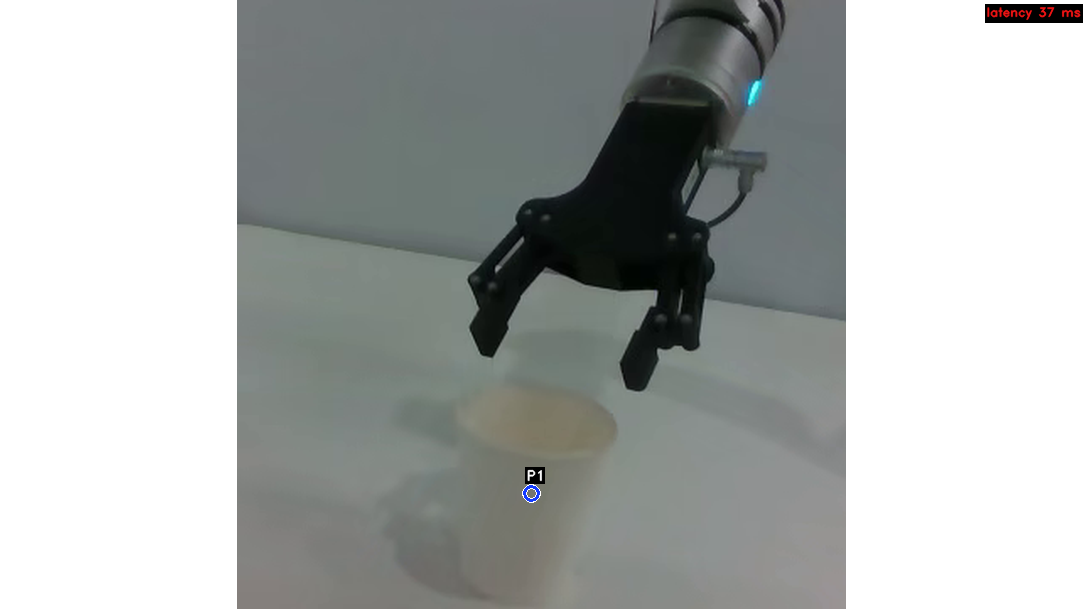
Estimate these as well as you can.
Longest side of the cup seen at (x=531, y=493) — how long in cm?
9.8 centimetres

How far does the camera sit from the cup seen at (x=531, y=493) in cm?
42.7 centimetres

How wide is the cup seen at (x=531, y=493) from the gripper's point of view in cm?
5.7 centimetres

